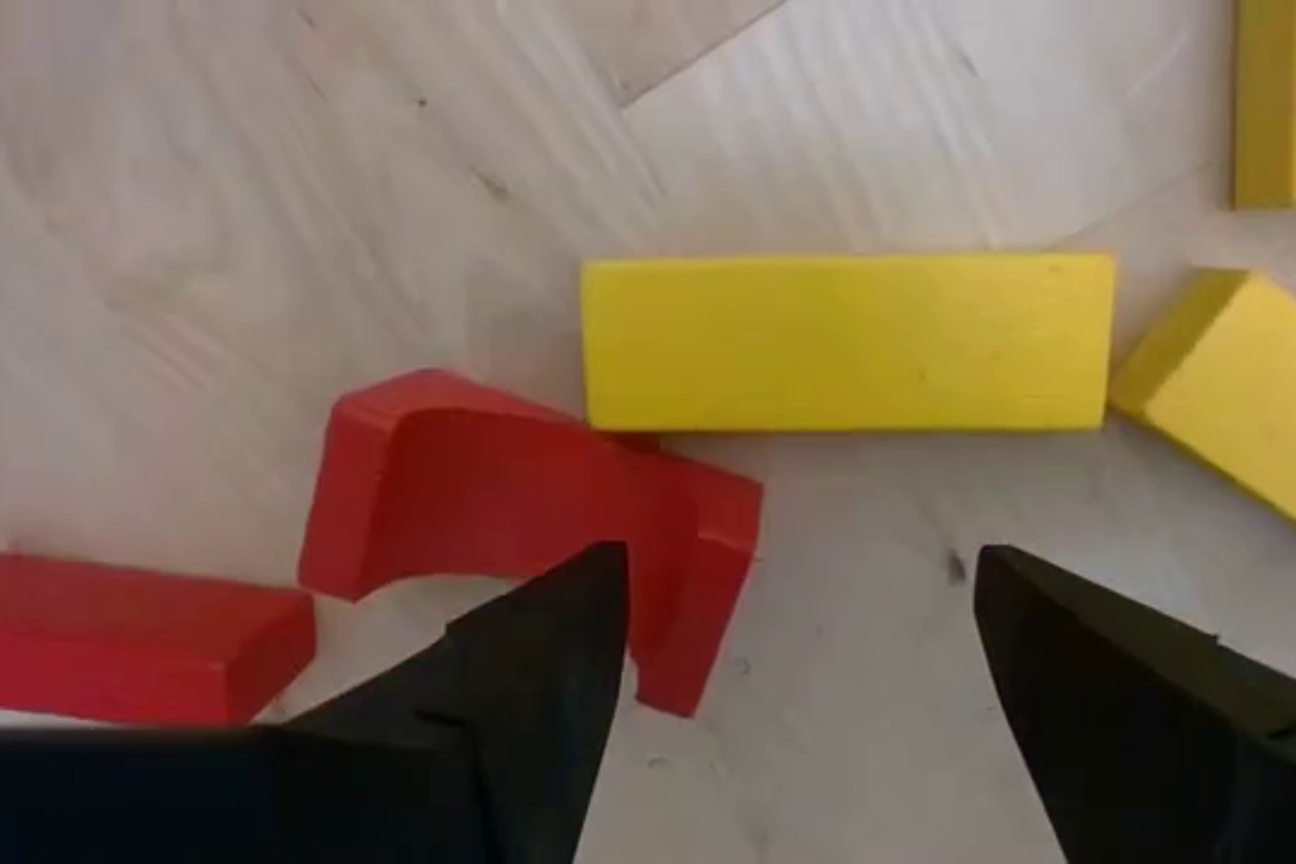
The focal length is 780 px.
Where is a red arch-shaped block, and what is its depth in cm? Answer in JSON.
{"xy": [529, 519], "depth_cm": 12.1}
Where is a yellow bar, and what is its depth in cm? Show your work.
Position in the image: (846, 344)
Endpoints: (584, 342), (1110, 342)
Size in the image = 1110 − 584 = 526 px
Real size ≈ 7.4 cm
Distance from the camera = focal length × real size ÷ size in the image = 780 × 7.4 ÷ 526 = 11.0 cm
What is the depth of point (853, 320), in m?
0.11
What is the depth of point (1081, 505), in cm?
12.9
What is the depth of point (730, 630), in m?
0.14
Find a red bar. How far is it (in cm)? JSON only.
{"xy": [126, 637], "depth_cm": 12.2}
